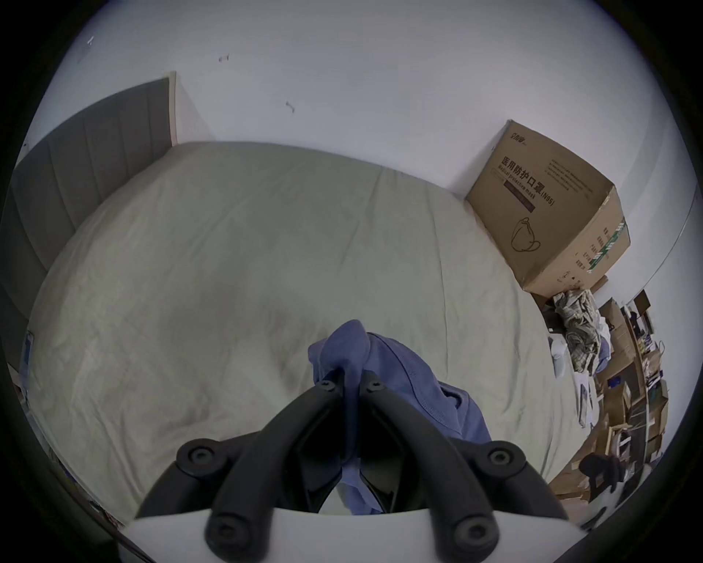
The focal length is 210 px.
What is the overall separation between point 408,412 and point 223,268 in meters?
0.347

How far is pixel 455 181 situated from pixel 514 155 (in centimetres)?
33.4

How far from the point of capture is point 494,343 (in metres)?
0.372

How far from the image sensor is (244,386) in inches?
8.60

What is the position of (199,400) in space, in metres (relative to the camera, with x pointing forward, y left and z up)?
(0.186, 0.192, -0.148)

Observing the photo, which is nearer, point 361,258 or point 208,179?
point 361,258

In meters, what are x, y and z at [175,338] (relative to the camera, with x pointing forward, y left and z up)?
(0.218, 0.250, -0.081)

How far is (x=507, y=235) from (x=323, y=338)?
0.796m

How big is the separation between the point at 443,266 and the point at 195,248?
1.769 ft

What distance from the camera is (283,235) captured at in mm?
393

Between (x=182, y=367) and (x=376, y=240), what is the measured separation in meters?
0.433

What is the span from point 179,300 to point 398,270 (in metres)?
0.404

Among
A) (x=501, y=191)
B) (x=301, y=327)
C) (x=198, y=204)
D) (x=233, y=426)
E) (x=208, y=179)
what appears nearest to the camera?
(x=233, y=426)

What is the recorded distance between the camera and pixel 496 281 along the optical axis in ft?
1.709

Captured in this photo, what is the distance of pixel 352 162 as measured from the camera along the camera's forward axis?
2.451 ft

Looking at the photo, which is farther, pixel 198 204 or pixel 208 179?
pixel 208 179

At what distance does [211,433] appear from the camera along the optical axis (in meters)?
0.167

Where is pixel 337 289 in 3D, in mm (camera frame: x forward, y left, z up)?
(349, 24, -13)

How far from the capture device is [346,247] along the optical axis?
418 mm

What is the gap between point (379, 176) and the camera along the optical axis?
720 millimetres

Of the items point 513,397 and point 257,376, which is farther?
point 513,397

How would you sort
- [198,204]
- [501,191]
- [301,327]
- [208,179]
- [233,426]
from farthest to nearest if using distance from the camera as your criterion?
[501,191], [208,179], [198,204], [301,327], [233,426]

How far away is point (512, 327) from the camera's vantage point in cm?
42.1
